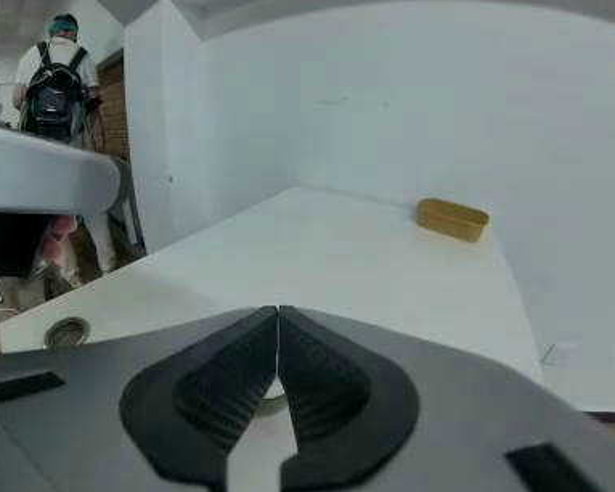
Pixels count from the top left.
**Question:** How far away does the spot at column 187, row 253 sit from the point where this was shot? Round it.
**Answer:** About 43 cm

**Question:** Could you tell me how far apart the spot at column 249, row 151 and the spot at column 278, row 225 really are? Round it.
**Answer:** About 46 cm

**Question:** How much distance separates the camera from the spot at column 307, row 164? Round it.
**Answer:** About 77 cm

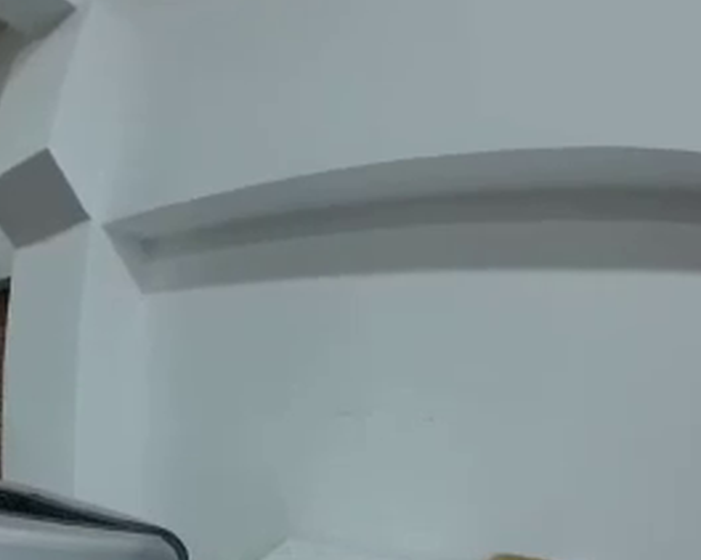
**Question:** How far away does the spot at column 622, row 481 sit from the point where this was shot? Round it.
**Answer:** About 60 cm

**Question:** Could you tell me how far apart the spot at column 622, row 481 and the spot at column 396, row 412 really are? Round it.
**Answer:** About 44 cm

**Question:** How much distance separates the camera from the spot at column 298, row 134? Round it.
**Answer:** About 80 cm

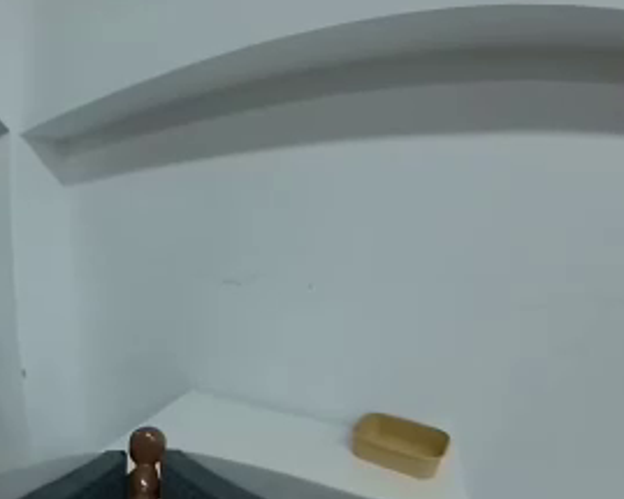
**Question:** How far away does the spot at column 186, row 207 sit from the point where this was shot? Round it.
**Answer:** About 82 cm

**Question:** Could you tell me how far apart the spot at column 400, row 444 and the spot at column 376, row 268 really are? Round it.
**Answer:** About 34 cm

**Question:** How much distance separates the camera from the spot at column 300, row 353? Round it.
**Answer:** About 76 cm

